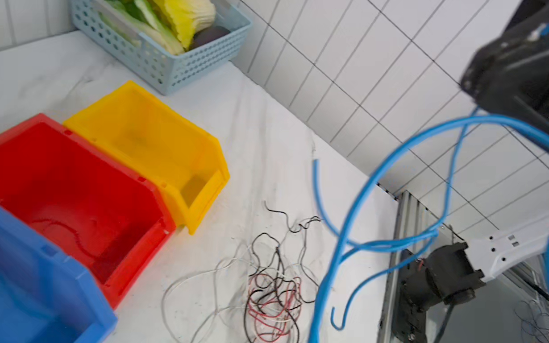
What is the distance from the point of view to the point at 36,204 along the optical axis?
35.8cm

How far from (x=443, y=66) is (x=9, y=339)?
29.83 inches

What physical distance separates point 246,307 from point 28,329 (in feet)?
0.732

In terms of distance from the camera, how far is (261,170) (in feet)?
1.883

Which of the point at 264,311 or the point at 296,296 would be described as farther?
the point at 296,296

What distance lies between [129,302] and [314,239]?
30.8 cm

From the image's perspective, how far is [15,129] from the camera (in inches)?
12.81

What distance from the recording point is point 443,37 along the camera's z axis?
23.43 inches

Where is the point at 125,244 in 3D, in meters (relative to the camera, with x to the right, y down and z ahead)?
(-0.183, 0.087, 0.376)

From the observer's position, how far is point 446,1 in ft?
1.873

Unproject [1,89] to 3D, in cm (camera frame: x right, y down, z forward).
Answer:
(-35.4, -9.7, 42.6)

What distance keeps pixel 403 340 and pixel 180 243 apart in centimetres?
40.1

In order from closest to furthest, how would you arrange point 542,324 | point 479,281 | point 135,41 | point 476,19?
point 479,281 → point 135,41 → point 476,19 → point 542,324

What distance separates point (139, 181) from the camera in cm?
34.8

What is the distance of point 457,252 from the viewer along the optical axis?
18.76 inches

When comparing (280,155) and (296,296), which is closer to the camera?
(296,296)

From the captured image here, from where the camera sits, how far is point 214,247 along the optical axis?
1.421ft

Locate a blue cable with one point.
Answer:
[380,169]
